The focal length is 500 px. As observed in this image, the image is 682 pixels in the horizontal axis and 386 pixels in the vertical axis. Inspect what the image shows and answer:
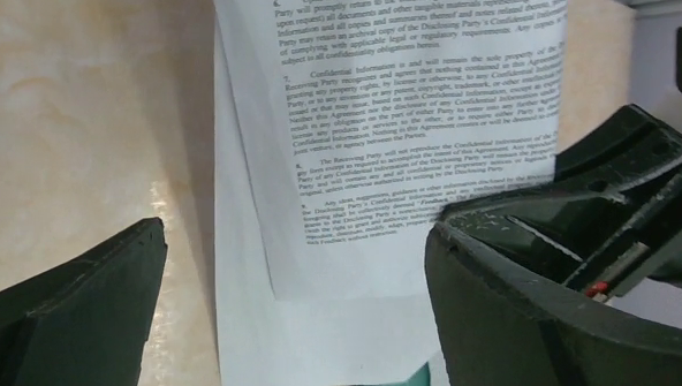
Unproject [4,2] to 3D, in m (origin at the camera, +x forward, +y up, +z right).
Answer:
(0.211, 0.088, -0.157)

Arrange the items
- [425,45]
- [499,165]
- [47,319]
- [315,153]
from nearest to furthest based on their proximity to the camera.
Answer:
[47,319]
[425,45]
[315,153]
[499,165]

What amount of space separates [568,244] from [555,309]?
0.729ft

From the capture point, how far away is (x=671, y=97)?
0.29 metres

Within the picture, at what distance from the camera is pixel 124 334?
113mm

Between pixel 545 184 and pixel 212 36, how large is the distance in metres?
0.21

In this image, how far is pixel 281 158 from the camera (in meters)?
0.25

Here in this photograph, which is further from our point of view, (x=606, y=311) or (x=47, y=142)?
(x=47, y=142)

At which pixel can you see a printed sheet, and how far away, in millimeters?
[404,67], 229 millimeters

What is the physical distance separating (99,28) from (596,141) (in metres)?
0.27

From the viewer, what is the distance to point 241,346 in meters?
0.33

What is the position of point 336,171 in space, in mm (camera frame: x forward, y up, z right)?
(257, 11, -3)

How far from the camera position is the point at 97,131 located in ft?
0.82

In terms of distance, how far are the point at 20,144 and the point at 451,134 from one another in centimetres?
21.1

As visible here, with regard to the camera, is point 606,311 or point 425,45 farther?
point 425,45

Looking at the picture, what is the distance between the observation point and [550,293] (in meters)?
0.10

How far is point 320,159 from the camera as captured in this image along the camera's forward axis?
251 millimetres

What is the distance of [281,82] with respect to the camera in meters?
0.23
